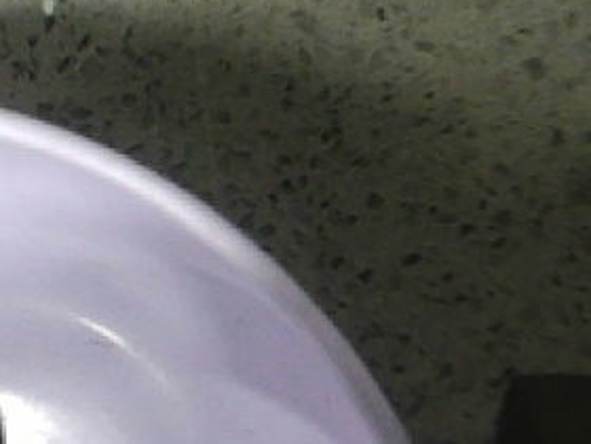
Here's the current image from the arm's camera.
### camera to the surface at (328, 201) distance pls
0.16 m.

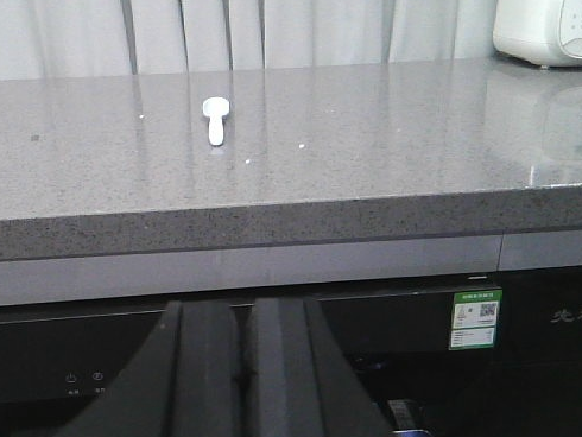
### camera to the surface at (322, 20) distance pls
1.09 m.

